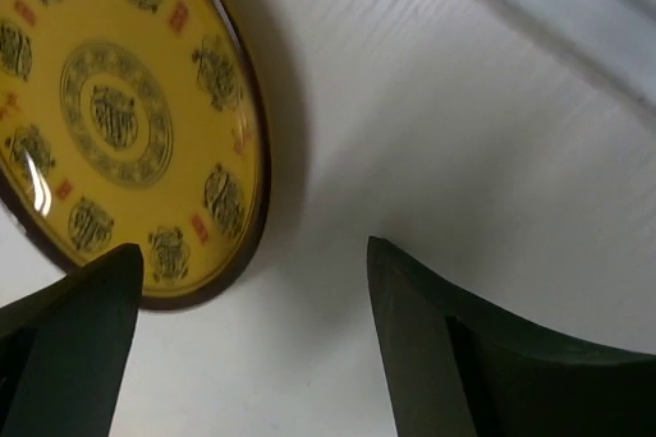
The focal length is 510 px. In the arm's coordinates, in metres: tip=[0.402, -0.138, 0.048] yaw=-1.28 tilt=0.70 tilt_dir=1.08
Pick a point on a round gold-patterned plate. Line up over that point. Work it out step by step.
Round gold-patterned plate: at (104, 93)
Spot straight below the gripper: (291, 221)
Gap right in the picture ~ -0.070 m
Gap up in the picture ~ 0.037 m
Picture right, in the arm's axes = (cos(yaw), sin(yaw)) = (cos(-1.28), sin(-1.28)) = (0.287, -0.958)
Picture up, in the arm's axes = (-sin(yaw), cos(yaw)) = (0.958, 0.287)
Move = gap right * picture right + gap up * picture up = -0.070 * (0.287, -0.958) + 0.037 * (0.958, 0.287) = (0.015, 0.078) m
Goal = tip + move = (0.402, -0.138) + (0.015, 0.078) = (0.417, -0.060) m
Length of the move = sqrt(0.015**2 + 0.078**2) = 0.079 m
Already lined up (within 0.02 m)? 0.079 >= 0.02, so no
